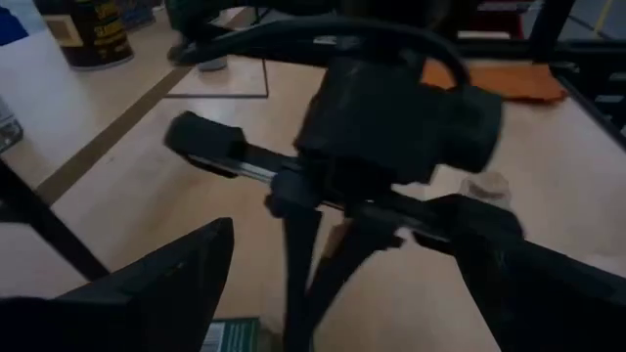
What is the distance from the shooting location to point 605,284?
63 millimetres

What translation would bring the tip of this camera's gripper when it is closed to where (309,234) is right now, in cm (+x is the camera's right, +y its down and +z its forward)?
(-1.3, 0.8, 4.8)

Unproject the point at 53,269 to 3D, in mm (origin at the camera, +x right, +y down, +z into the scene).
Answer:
(-240, 82, 287)

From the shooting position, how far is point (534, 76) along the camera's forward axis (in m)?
0.542

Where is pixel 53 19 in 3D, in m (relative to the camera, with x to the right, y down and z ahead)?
(-0.187, -0.115, 0.224)

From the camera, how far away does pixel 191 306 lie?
0.257 feet

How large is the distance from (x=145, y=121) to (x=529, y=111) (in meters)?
0.585

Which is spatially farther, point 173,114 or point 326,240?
point 173,114

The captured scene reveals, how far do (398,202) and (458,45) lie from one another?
0.620 m

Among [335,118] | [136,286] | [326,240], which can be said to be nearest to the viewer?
[136,286]

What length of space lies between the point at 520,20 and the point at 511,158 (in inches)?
73.96

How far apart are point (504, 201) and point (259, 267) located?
0.214 meters

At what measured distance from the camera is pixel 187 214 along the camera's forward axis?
334mm

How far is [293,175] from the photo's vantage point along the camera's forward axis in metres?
0.159

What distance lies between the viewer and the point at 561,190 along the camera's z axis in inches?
13.51

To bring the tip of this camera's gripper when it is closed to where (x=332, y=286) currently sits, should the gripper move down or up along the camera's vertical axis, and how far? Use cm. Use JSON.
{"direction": "down", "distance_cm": 3.6}

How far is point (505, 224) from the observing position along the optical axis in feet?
0.518

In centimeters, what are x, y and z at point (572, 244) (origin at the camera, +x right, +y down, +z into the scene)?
(23.7, 6.0, 28.9)

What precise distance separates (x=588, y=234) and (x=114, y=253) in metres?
0.450

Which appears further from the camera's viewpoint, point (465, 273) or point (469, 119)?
point (469, 119)

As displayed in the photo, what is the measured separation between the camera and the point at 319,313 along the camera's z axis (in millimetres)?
165

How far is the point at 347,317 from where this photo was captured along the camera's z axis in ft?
0.805

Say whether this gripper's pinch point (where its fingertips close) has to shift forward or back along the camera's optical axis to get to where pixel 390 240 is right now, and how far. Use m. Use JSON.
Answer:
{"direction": "forward", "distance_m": 0.046}

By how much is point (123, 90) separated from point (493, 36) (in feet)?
2.571

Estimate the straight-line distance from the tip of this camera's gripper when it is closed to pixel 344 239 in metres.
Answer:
0.049

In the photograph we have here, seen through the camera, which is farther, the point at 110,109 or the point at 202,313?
the point at 110,109

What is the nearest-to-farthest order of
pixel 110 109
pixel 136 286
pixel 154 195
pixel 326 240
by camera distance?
1. pixel 136 286
2. pixel 110 109
3. pixel 326 240
4. pixel 154 195
